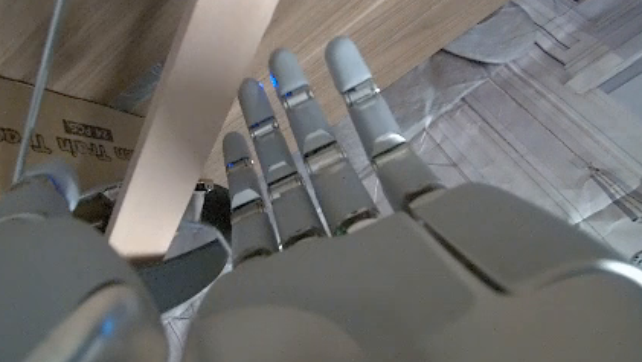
Is pixel (551, 106) located more distant from the camera compared to pixel (14, 164)?
Yes.

Say the depth of pixel (14, 14).
12.9 cm.

Depth comparison between pixel (78, 75) and pixel (427, 25): which is farther?
Pixel (427, 25).

How far is pixel (116, 92) from where the picture was taken?
19.9 cm.

In this picture, how far from the camera is pixel (572, 190)?
35.4 cm.

How far would I have to move to get from pixel (14, 164) to pixel (551, 106) in a straight line?
45.0 cm.

